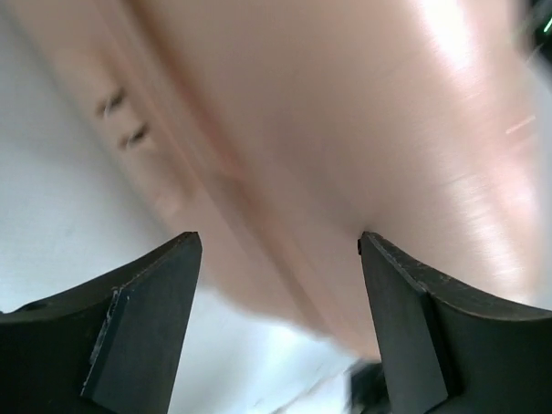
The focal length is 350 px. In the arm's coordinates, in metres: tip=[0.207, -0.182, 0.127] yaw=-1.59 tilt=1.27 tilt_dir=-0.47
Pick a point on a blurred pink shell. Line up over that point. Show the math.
Blurred pink shell: at (347, 113)
Spot straight below the gripper: (115, 246)
Offset right in the image ≈ -0.014 m, ignoring height (the point only appears right of the landing spot because of the viewpoint)
Offset up in the image ≈ 0.042 m
Image right, in the arm's axes = (cos(yaw), sin(yaw)) = (cos(-1.59), sin(-1.59)) = (-0.019, -1.000)
Image up, in the arm's axes = (-sin(yaw), cos(yaw)) = (1.000, -0.019)
Move = offset right · image right + offset up · image up = -0.014 · (-0.019, -1.000) + 0.042 · (1.000, -0.019) = (0.042, 0.013) m
Target = tip + move = (0.207, -0.182) + (0.042, 0.013) = (0.249, -0.169) m
Length of the move = √(0.042² + 0.013²) = 0.044 m
Lined up before moving (within 0.02 m)? 0.044 ≥ 0.02, so no
